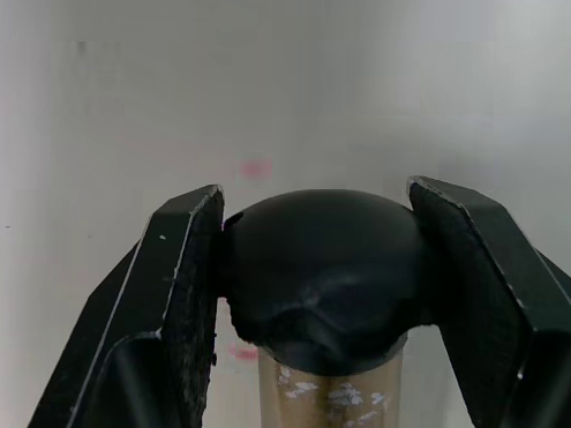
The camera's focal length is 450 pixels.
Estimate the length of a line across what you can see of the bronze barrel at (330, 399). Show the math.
Real size ≈ 2.6 cm
Edge pixels: (261, 399), (399, 399)
Size in the image = 399 - 261 = 138 px
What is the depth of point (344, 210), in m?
0.08
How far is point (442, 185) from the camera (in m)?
0.09
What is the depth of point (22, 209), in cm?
13.4
